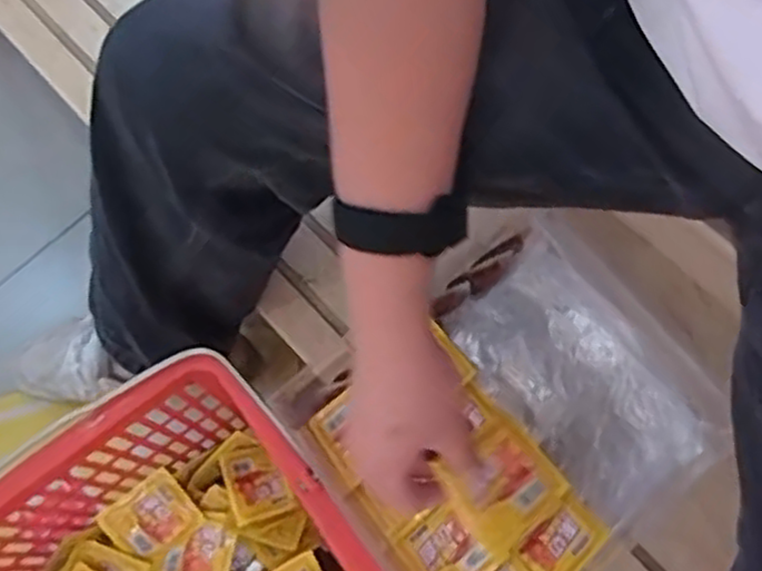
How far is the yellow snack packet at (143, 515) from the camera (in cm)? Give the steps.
Opposite edges: (111, 544), (183, 487)
True size ≈ 8.4 cm
Size in the image = √((183 − 111)² + (544 − 487)²) = 92 px
Focal length ≈ 740 px
Depth = focal length × true size / size in the image = 740 × 8.4 / 92 = 67.6 cm
